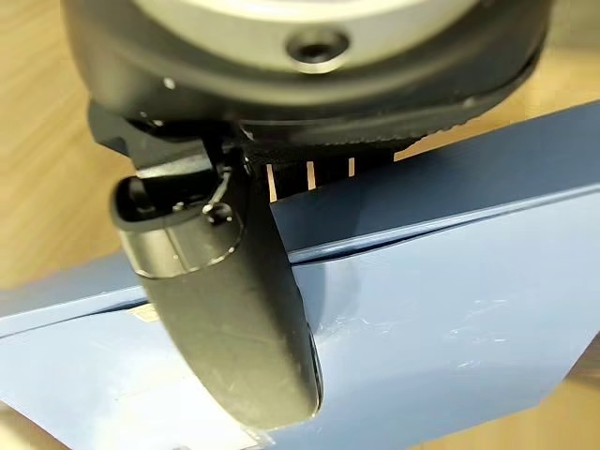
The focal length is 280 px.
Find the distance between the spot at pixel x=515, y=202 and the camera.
~7.7 centimetres

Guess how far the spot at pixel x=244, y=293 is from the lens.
~6.0 centimetres

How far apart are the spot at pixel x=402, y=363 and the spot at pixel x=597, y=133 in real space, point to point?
~10.4 centimetres

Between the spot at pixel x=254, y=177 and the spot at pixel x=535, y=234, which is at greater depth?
the spot at pixel x=535, y=234

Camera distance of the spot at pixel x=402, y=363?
~12.0 centimetres

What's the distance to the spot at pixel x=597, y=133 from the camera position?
~8.6 centimetres

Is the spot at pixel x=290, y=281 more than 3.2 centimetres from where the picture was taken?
yes

